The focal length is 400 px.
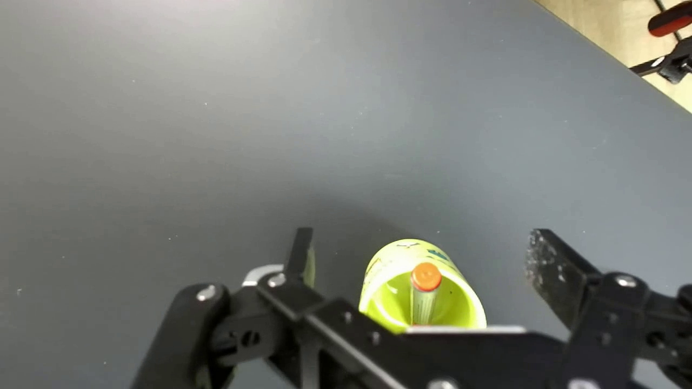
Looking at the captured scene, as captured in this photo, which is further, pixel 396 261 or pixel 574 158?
pixel 574 158

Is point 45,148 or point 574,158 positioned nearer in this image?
point 574,158

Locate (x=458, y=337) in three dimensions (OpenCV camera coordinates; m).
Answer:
(0.026, 0.033, 0.094)

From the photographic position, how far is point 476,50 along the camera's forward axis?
0.333m

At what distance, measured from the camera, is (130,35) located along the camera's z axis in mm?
359

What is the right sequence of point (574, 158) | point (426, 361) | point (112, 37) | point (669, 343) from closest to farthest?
point (426, 361) → point (669, 343) → point (574, 158) → point (112, 37)

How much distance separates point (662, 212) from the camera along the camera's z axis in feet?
1.098

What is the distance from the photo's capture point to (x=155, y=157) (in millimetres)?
370

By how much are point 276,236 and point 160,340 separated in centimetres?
27.9

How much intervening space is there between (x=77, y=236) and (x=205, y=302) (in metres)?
0.363

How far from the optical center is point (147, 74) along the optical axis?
0.362m

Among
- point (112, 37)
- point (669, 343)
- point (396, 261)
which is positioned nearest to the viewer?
point (669, 343)

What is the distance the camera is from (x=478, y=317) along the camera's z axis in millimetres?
260

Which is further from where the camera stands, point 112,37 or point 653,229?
point 112,37

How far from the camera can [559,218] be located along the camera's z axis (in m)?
0.343

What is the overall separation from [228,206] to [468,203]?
0.714 ft

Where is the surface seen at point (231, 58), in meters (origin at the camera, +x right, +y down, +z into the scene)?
(-0.104, -0.123, 0.353)

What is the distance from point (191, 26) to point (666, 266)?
0.463 meters

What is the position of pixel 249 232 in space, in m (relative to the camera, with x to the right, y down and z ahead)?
(-0.092, 0.033, 0.369)

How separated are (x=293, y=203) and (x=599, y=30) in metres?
1.161

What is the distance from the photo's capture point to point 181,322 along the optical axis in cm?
9.6

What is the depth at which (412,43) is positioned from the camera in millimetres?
338

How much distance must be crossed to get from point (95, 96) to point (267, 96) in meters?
0.163
